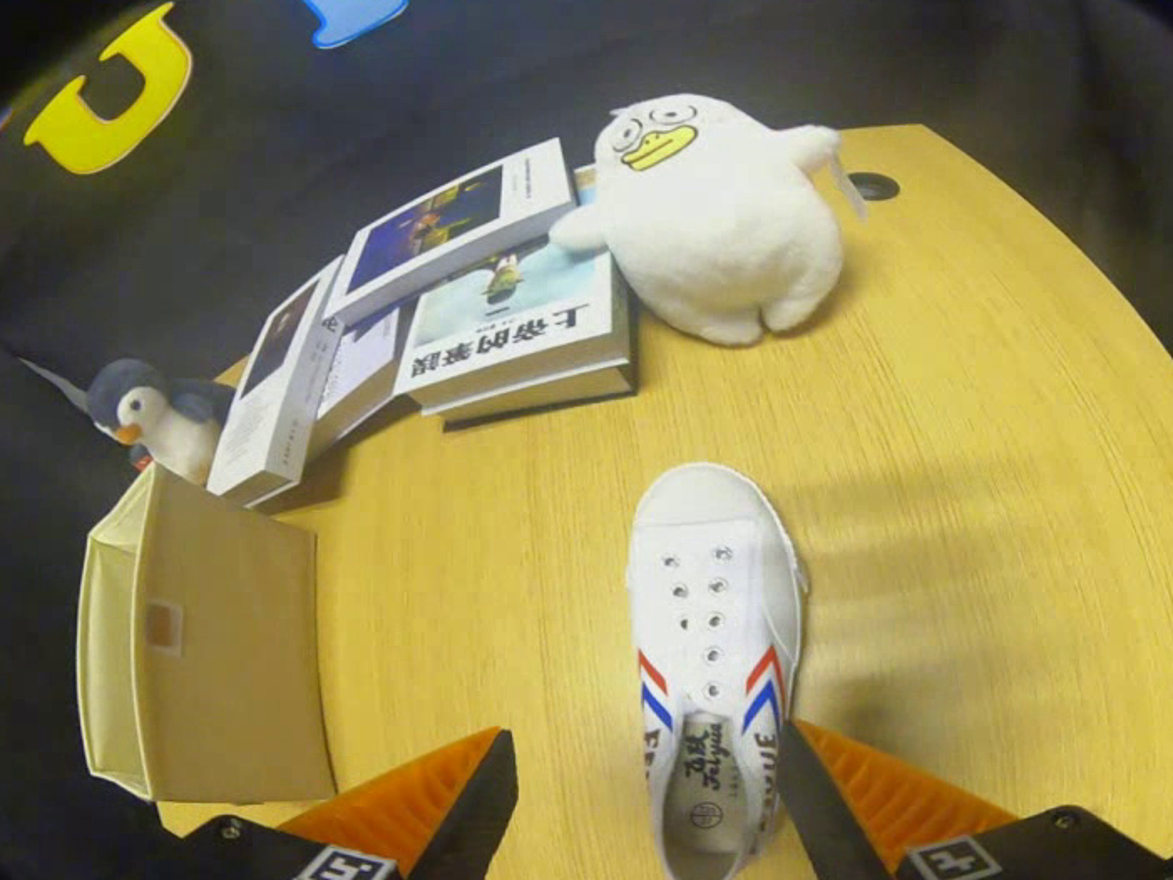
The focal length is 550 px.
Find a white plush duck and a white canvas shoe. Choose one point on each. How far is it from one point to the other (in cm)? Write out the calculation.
White plush duck: pixel (713, 216), depth ≈ 26.1 cm
White canvas shoe: pixel (713, 649), depth ≈ 23.9 cm
Offset in the image plane ≈ 26.0 cm
Depth offset = 26.1 − 23.9 = 2.2 cm
Distance = √(offset in the image plane² + depth offset²) = √(26.0² + 2.2²) = 26.1 cm
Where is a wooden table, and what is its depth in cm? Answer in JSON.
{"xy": [1031, 566], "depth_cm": 25.1}
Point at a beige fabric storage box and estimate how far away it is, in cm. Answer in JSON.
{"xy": [203, 649], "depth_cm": 27.3}
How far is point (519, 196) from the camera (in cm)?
36.5
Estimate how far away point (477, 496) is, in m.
0.38
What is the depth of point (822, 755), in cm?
12.5
